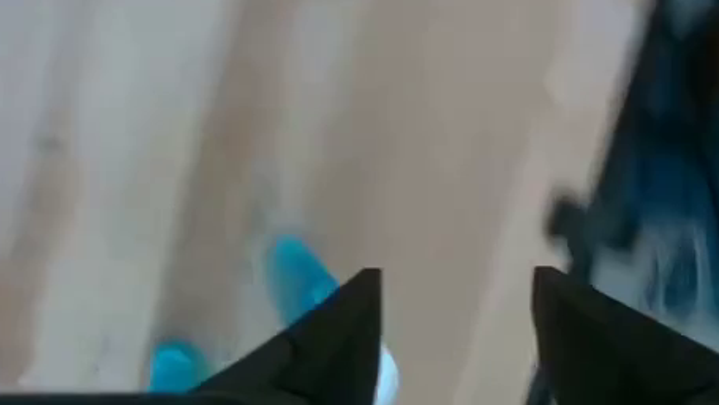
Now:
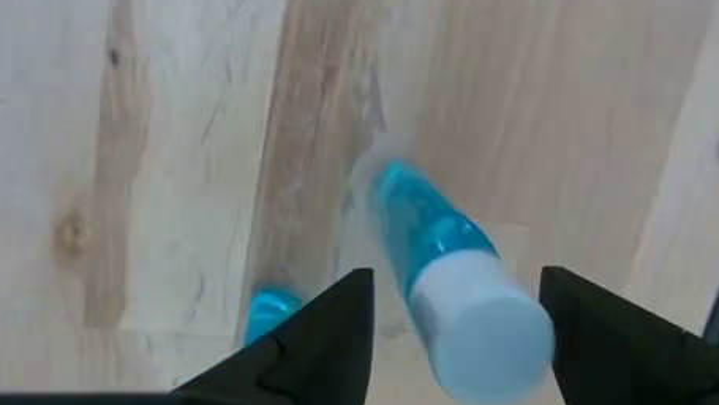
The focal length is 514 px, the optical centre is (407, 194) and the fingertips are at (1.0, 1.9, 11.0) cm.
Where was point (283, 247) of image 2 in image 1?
[186, 308]
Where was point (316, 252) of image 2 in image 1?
[216, 312]
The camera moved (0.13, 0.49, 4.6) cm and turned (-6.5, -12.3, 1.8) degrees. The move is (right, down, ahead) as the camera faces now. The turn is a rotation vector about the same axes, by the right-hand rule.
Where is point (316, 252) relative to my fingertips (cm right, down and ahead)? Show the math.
Same point in image 1: (216, 312)
Lens distortion: small, but there's too little parallax to triangulate reliably
Estimated depth ~ 18.0 cm
Right of the camera = (x - centre x) * depth / focal length = (316 - 407) * 18.0 / 514 = -3.2 cm
Down from the camera = (y - centre y) * depth / focal length = (252 - 194) * 18.0 / 514 = 2.0 cm
From the fingertips = (right, down, depth) - fingertips = (-3.2, 2.0, 18.0) - (1.0, 1.9, 11.0) = (-4.2, 0.1, 7.0) cm
Is that point where the fingertips would close? no
